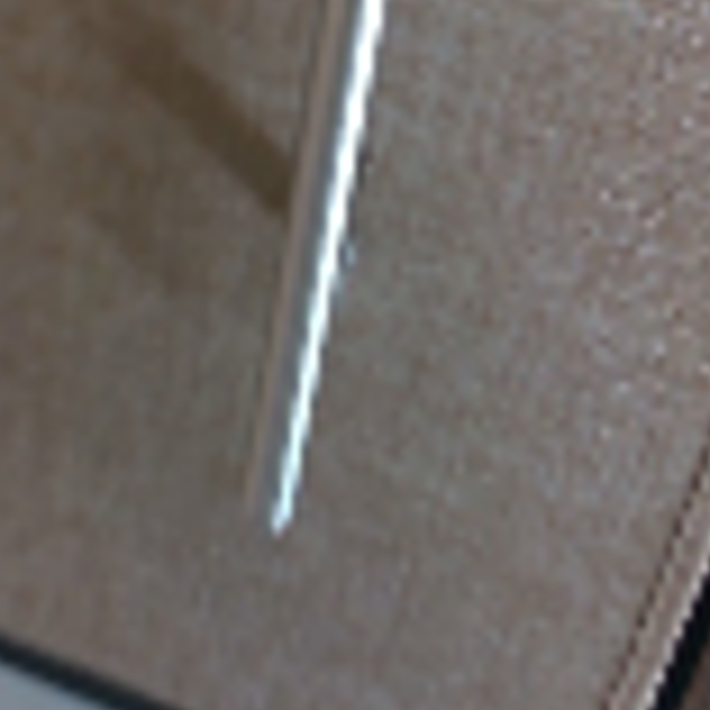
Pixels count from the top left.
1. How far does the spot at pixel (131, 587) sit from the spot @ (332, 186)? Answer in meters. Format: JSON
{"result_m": 0.130}
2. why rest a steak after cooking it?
Resting lets the juices settle, so less runs out when you cut it.
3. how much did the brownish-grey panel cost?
Can't tell from a photo.
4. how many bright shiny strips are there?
There is one bright shiny strip.
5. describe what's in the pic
A blurry close-up of a brownish-grey surface with a thin, bright strip running down from the top edge, a darker shadow-like band at upper left, and dark edges in the bottom corners.
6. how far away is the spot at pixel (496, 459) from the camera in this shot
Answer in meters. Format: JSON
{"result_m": 0.268}
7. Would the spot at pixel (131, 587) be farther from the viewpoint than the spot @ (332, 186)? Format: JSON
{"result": true}
